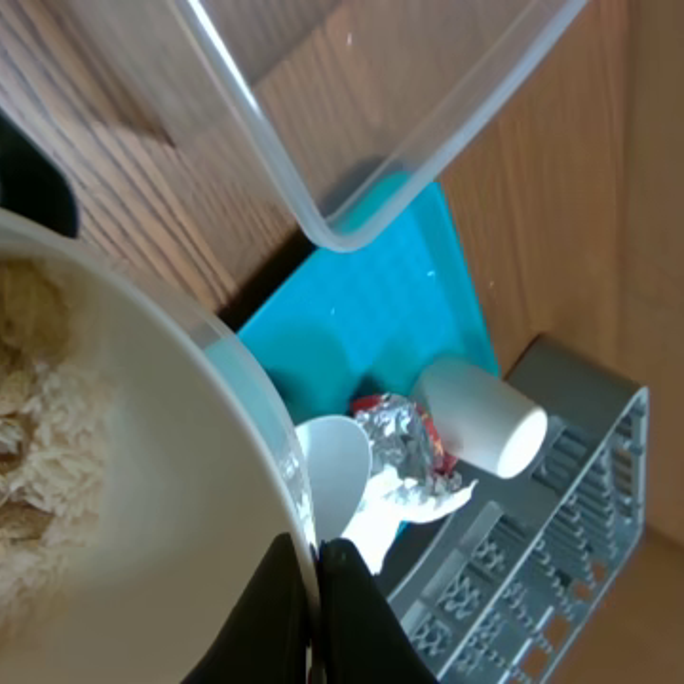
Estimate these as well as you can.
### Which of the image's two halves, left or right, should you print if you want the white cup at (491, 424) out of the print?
left

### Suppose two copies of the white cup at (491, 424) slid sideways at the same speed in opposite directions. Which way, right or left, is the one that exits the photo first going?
right

